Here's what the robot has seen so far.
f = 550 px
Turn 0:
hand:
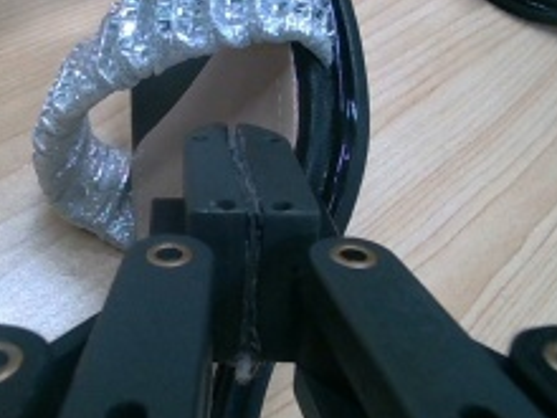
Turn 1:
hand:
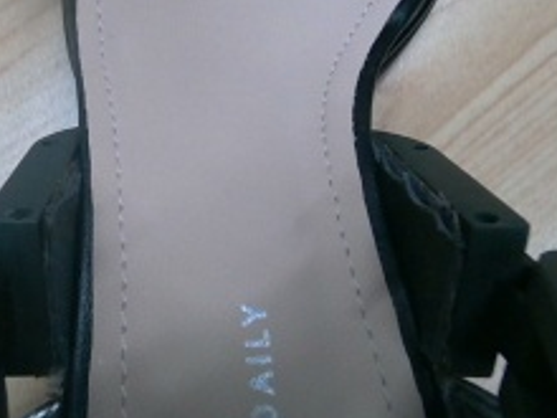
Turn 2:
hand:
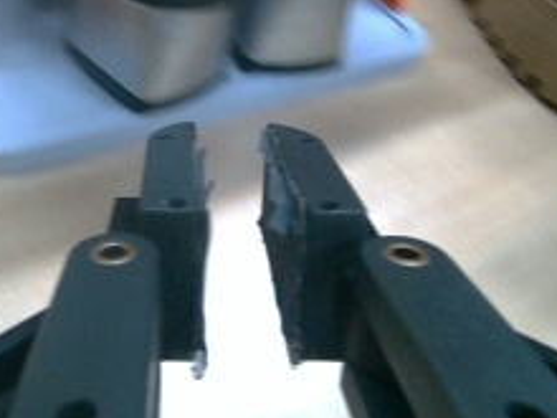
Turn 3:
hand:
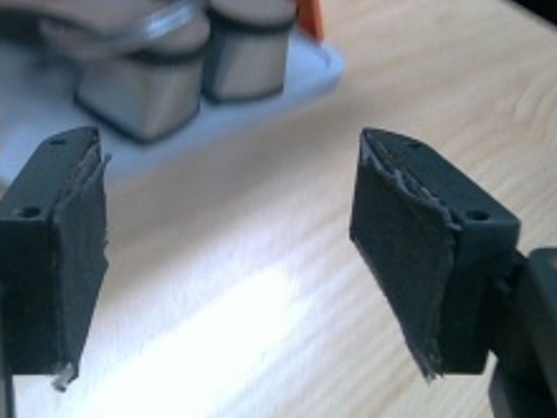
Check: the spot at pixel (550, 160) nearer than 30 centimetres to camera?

no

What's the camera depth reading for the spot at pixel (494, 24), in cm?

51.4 centimetres

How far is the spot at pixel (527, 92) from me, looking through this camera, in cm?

44.3 centimetres

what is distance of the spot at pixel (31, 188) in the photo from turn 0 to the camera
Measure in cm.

16.6 centimetres

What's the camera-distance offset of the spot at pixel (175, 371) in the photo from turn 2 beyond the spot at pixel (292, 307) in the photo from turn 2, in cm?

7.0 centimetres

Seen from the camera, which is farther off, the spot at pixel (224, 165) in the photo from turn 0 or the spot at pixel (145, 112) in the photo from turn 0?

the spot at pixel (145, 112) in the photo from turn 0

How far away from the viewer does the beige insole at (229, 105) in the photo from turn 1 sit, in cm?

9.2 centimetres

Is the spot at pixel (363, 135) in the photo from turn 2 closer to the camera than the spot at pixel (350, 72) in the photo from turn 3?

yes

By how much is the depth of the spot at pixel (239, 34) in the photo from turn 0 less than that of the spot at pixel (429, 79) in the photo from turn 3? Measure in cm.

31.7 centimetres

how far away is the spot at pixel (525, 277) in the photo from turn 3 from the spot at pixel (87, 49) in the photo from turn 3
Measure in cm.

18.0 centimetres

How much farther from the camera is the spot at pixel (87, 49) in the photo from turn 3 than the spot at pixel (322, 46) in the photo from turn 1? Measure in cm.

10.7 centimetres

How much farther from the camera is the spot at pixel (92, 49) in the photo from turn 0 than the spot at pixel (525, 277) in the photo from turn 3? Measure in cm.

2.9 centimetres

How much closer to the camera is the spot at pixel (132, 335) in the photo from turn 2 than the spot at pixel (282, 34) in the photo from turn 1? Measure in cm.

3.6 centimetres

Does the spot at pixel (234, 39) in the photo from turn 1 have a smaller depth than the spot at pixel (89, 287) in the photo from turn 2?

no

